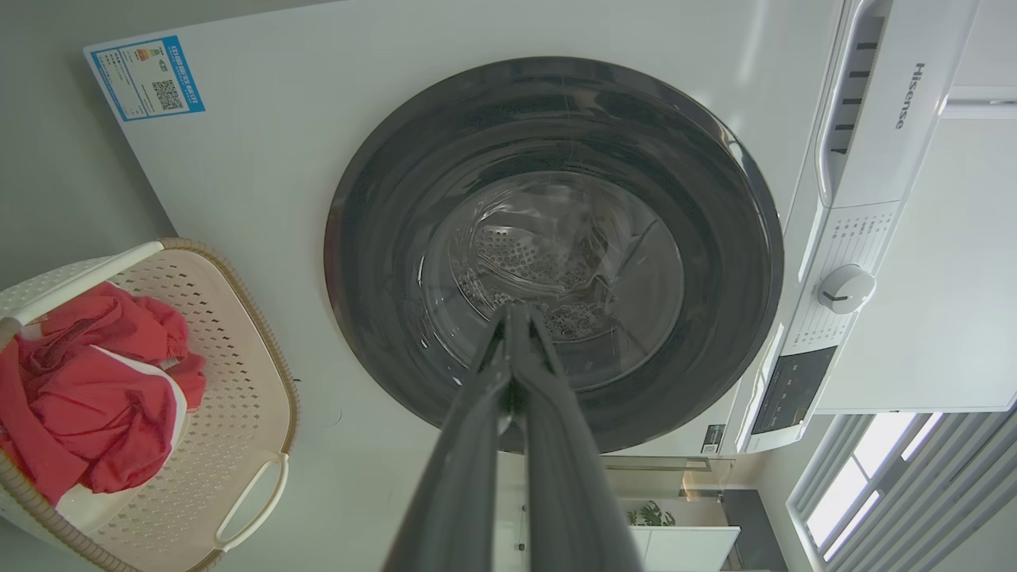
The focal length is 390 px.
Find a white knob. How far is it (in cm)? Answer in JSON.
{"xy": [844, 287], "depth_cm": 42.3}
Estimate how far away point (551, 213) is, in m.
0.443
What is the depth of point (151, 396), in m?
0.351
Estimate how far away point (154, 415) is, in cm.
35.6
